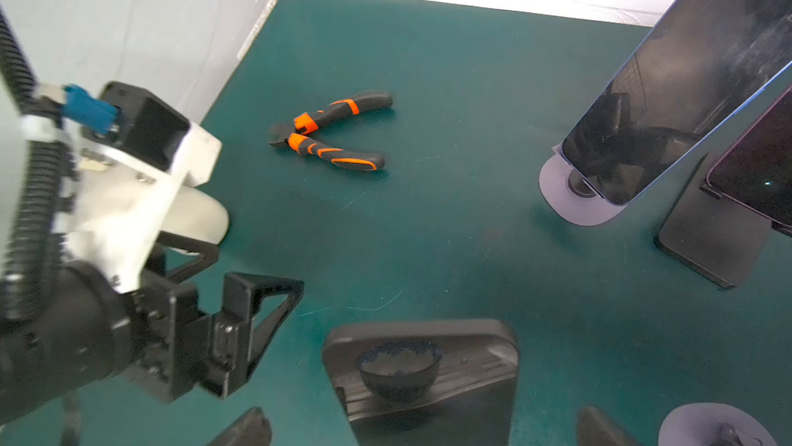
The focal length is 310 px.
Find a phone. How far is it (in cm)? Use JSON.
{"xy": [738, 27], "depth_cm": 17.8}
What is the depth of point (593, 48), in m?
0.379
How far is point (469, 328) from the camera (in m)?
0.108
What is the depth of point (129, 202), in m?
0.159
